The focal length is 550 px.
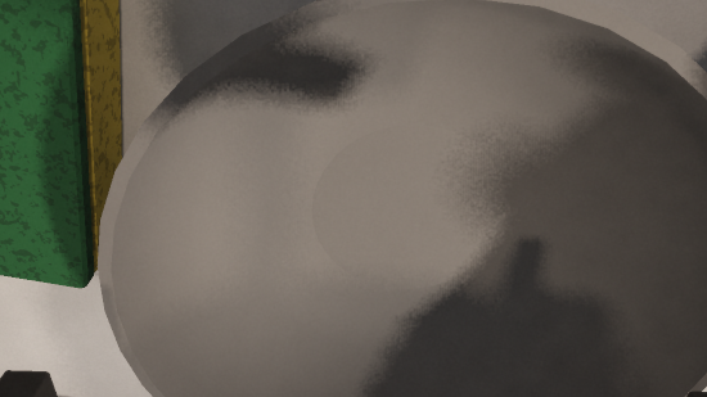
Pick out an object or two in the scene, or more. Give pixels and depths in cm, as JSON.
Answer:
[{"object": "sponge", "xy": [23, 123], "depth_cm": 12.8}, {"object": "bowl", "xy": [433, 224], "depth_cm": 17.1}]

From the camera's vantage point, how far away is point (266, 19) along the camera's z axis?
0.472 ft

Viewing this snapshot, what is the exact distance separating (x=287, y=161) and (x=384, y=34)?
0.164 feet

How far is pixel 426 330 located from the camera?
18.8 centimetres

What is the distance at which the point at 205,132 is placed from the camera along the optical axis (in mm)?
131

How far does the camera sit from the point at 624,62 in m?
0.113

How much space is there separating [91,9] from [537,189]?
12.7 cm

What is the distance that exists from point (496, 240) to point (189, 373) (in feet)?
0.330

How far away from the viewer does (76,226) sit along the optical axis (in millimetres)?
142

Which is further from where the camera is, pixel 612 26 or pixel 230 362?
pixel 230 362

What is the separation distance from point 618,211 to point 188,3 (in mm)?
128

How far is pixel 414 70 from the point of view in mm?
141

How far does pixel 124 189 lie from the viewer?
0.111 m

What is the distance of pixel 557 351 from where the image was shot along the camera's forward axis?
0.172 meters

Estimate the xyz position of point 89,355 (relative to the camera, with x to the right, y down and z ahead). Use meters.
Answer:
(-0.102, 0.060, 0.208)

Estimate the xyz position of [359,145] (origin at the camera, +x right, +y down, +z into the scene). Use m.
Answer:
(0.002, -0.015, 0.157)
